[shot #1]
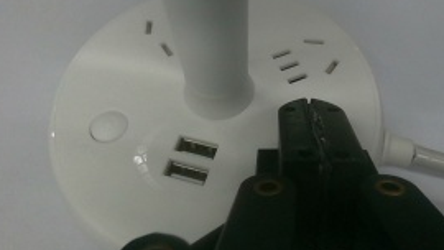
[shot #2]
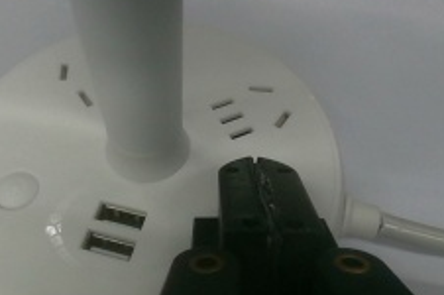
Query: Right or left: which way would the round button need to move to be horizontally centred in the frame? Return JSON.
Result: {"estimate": "right"}
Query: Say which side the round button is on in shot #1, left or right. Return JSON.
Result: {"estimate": "left"}
